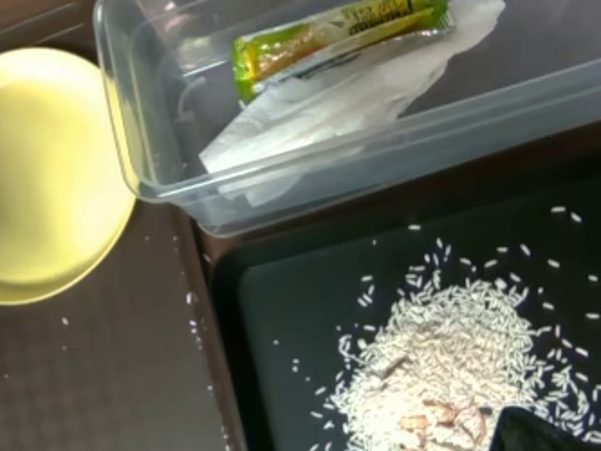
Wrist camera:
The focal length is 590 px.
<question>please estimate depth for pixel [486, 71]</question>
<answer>15.5 inches</answer>
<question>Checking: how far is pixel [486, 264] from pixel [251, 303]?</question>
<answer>5.6 inches</answer>
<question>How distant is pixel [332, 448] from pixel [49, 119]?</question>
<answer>11.7 inches</answer>
